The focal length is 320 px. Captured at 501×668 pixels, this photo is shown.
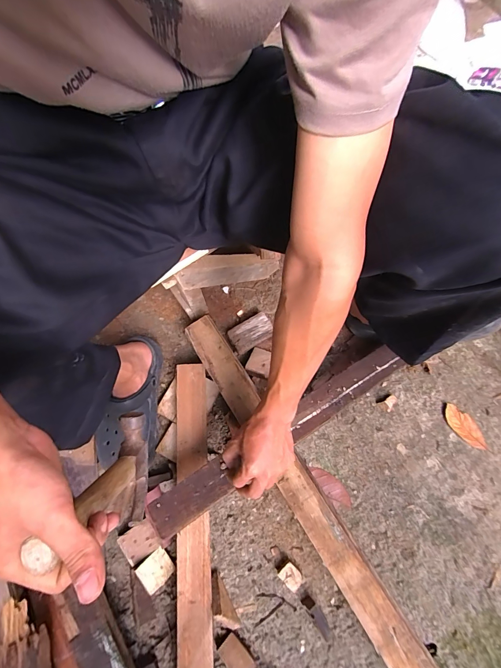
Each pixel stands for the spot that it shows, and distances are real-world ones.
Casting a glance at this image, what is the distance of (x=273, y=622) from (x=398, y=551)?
0.836 feet

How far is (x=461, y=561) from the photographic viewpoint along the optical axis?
0.571 m

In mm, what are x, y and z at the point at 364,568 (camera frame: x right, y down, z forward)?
(182, 373, 505)

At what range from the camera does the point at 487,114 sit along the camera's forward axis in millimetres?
218

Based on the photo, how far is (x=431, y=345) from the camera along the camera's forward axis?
0.446 m

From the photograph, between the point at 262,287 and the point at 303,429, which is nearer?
the point at 303,429

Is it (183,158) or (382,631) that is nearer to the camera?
(183,158)

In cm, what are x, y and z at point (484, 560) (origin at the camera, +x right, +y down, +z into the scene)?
(42.1, 40.6, 56.9)

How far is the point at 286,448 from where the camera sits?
0.455 m

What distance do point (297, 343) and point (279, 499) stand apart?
40.1cm

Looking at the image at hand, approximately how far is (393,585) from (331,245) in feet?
2.047

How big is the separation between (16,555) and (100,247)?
1.023 ft

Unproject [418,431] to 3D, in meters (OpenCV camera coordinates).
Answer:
(0.343, 0.198, 0.647)

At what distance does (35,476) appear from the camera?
0.215 m

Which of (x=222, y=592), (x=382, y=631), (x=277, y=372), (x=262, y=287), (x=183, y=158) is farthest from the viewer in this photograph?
(x=262, y=287)

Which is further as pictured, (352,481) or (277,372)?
(352,481)

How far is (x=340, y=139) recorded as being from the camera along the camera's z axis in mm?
225

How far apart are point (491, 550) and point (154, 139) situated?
32.61 inches

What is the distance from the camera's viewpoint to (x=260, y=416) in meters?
0.449

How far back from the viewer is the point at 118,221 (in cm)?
39.4

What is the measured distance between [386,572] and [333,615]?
12.1 centimetres

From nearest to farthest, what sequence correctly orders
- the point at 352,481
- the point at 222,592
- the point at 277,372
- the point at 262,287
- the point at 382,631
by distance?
the point at 277,372, the point at 382,631, the point at 222,592, the point at 352,481, the point at 262,287

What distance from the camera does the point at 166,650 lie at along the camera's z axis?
1.811 feet
